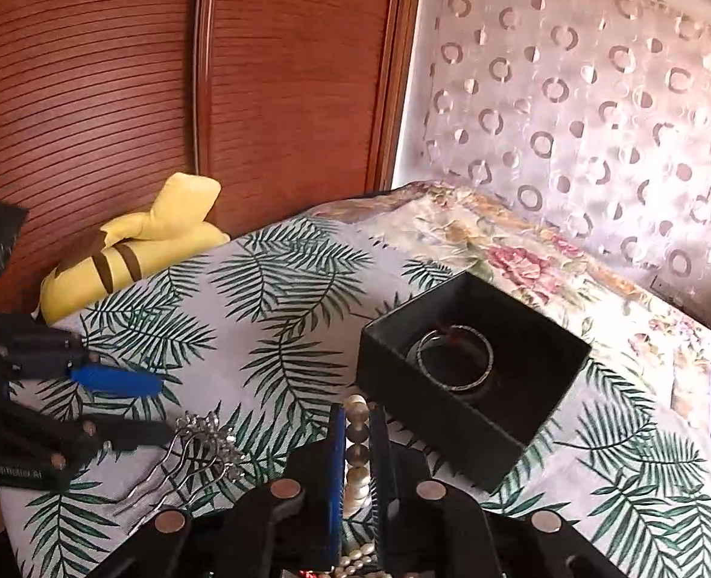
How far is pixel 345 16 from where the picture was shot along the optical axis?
92.4 centimetres

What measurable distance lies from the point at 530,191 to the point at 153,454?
211.4 centimetres

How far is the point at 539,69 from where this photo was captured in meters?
1.535

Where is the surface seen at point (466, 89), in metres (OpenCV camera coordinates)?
(0.633, -1.170, 1.868)

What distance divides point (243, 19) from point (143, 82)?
28.6 cm

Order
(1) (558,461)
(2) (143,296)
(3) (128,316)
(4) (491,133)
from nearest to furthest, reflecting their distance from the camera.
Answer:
(1) (558,461) < (3) (128,316) < (2) (143,296) < (4) (491,133)

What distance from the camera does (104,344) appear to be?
0.910 feet

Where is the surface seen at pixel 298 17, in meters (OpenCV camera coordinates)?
(-0.155, -0.756, 0.818)

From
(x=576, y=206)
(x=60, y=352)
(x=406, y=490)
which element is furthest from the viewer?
(x=576, y=206)

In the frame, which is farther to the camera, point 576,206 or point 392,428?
point 576,206

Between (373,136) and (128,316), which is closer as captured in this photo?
(128,316)

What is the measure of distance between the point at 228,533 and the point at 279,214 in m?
1.128

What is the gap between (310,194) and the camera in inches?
47.37

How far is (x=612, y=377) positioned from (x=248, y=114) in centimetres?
96.2

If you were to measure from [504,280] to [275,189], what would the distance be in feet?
2.335

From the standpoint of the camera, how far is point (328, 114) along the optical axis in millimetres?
1093

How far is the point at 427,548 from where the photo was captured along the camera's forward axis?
0.064 m

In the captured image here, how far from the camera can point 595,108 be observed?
1.431 metres

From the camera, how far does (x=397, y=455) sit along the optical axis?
9.1 centimetres

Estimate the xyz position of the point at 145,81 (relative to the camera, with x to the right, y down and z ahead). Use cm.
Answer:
(-47.0, -48.5, 64.7)

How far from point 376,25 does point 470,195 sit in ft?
2.424

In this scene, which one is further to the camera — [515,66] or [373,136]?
[515,66]

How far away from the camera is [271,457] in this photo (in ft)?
0.701
